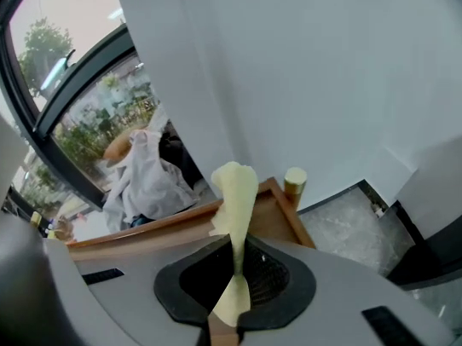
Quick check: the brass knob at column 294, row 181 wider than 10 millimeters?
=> yes
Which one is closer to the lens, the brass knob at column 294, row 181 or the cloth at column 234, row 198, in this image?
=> the cloth
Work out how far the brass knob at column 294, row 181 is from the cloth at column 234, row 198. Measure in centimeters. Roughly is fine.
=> 7 centimeters
